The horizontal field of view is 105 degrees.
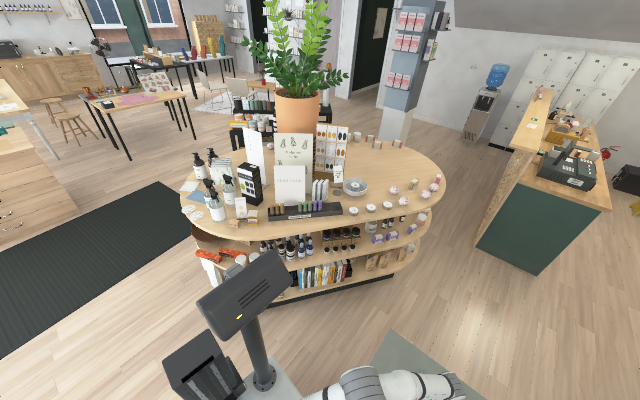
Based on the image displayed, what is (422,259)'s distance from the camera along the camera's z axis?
258.0 centimetres

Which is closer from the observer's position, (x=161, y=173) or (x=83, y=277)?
(x=83, y=277)

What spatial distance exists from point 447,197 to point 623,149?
329.2 centimetres

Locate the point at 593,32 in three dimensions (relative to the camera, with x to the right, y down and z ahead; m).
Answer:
(3.982, -2.439, 3.588)

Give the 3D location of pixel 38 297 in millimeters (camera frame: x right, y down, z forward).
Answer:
(-2371, 821, 2076)

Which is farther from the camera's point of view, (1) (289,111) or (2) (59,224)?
(2) (59,224)

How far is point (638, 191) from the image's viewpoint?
366.2 cm

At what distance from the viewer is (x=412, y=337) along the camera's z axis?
6.443ft

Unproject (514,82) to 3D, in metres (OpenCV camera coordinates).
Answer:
(3.532, -2.133, 4.475)

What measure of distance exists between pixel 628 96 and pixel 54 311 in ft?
24.456

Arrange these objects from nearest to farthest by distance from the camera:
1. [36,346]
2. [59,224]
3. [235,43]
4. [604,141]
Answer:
[36,346]
[59,224]
[604,141]
[235,43]

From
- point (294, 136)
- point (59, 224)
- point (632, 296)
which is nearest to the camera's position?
point (294, 136)

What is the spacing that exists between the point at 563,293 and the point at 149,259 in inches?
157.37

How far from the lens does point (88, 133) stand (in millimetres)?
4513

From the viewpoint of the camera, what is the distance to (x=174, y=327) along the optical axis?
1.944 meters

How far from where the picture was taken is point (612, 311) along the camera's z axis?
2215 mm

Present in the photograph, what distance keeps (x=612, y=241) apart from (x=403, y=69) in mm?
3250

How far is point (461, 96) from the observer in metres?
5.092

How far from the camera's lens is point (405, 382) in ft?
2.027

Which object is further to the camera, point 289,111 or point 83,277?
point 83,277

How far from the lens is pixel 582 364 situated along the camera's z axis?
1.865 meters

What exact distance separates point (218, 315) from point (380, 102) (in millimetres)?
6629

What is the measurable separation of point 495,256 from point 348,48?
225.54 inches
